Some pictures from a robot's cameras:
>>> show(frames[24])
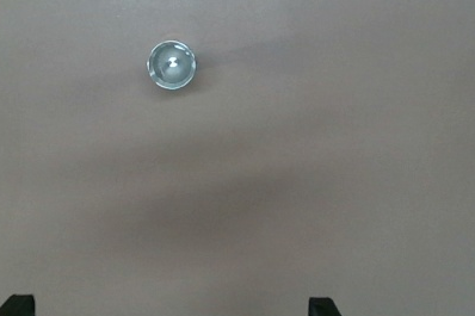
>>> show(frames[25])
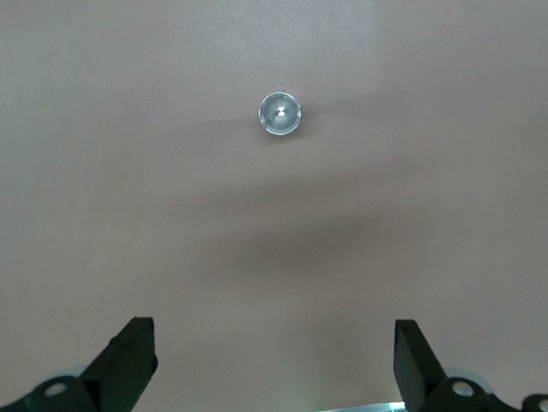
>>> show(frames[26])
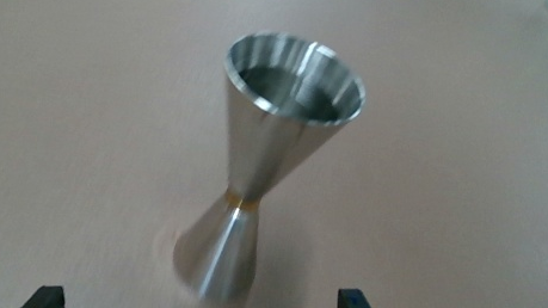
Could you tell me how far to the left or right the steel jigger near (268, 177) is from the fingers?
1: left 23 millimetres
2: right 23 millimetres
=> 2
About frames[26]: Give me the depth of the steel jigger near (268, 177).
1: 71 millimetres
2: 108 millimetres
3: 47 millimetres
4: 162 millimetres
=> 4
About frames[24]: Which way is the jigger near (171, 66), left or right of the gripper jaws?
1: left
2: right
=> 1
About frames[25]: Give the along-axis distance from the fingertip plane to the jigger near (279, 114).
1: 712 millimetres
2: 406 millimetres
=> 2
